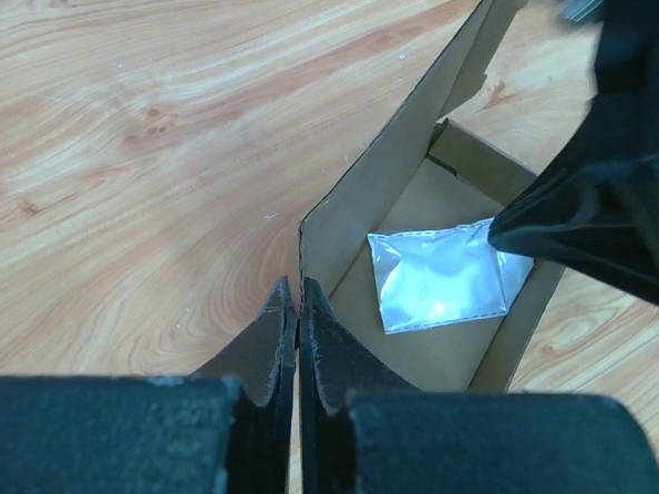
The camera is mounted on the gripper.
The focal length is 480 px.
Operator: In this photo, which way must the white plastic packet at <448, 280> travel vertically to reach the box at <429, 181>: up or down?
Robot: up
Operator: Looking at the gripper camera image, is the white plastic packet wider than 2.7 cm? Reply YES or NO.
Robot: YES
